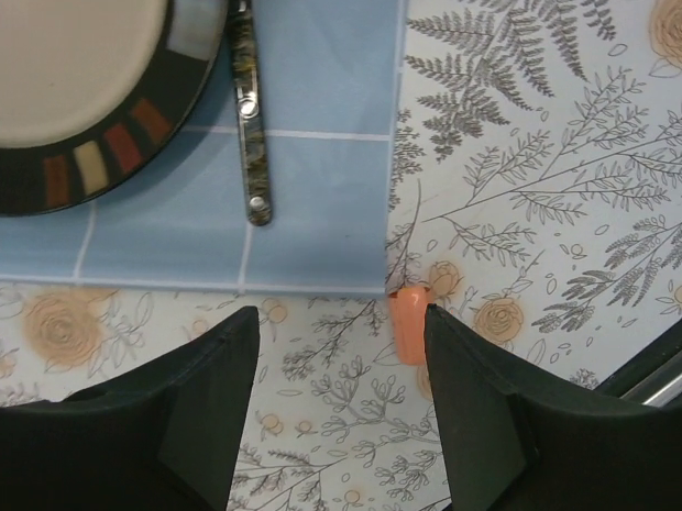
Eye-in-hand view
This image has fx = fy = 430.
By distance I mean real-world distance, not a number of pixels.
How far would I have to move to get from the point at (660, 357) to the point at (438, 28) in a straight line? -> 0.219m.
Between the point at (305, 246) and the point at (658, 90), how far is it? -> 0.195m.
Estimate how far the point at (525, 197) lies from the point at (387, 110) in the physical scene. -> 0.085m.
